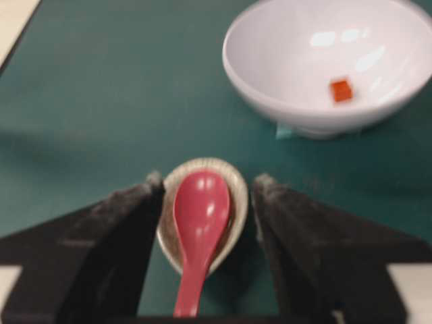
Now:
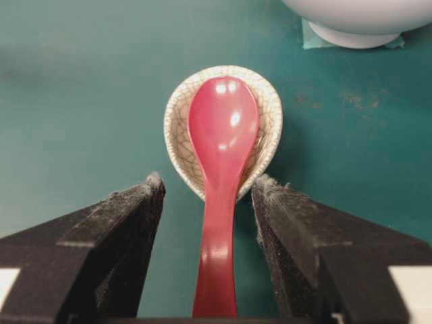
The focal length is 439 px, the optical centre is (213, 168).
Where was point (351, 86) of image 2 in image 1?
[313, 173]
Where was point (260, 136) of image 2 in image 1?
[230, 220]
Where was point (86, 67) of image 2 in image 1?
[97, 154]
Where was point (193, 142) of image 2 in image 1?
[177, 224]
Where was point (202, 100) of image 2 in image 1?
[186, 189]
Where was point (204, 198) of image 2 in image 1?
[181, 274]
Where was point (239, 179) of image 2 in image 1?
[210, 258]
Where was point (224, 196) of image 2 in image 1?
[196, 274]
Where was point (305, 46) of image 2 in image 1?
[277, 137]
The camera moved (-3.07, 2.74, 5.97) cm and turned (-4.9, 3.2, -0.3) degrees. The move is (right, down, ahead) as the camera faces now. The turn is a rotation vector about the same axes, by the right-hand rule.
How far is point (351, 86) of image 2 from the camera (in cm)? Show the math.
Same point in image 1: (313, 173)
Lens distortion: small
Without the rotation = (313, 173) rotated by (4.9, -3.2, 0.3) degrees = (288, 136)
Shift in x = 288 - 351 = -63 px
Pixels from centre = 288 - 213 = 75 px
Depth = (focal length * move right - pixels from centre * move ahead) / shift = (439 * (-3.07) - 75 * 5.97) / (-63) = (-1347.73 - 447.75) / (-63) = -1795.48 / (-63) = 28.5 cm
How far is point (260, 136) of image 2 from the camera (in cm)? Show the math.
Same point in image 1: (230, 220)
Lens distortion: small
Without the rotation = (230, 220) rotated by (4.9, -3.2, 0.3) degrees = (205, 182)
Shift in x = 205 - 260 = -55 px
Pixels from centre = 205 - 213 = -8 px
Depth = (focal length * move right - pixels from centre * move ahead) / shift = (439 * (-3.07) - (-8) * 5.97) / (-55) = (-1347.73 - (-47.76)) / (-55) = -1299.97 / (-55) = 23.6 cm
